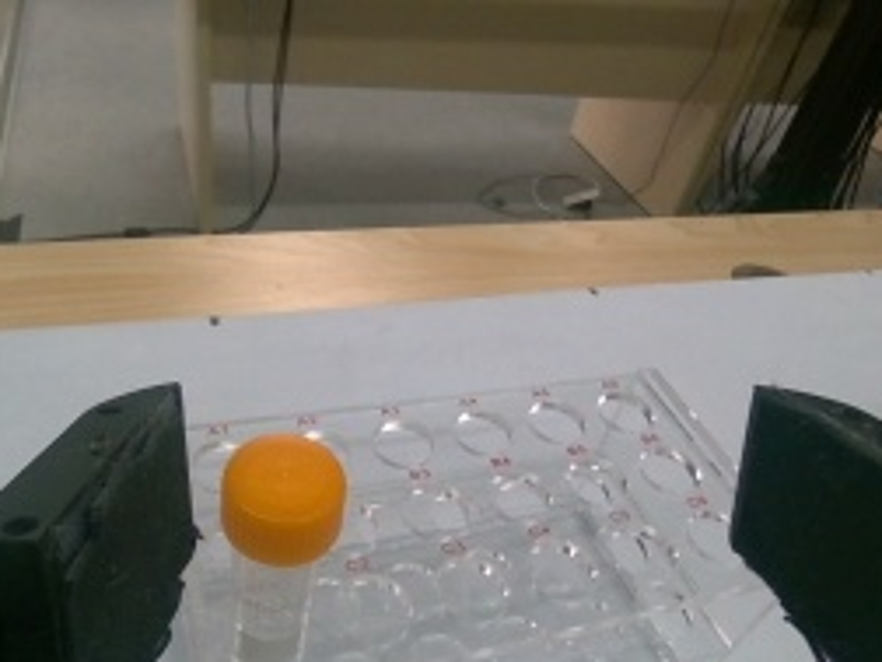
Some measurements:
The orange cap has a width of 20mm.
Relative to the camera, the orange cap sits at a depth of 127mm.
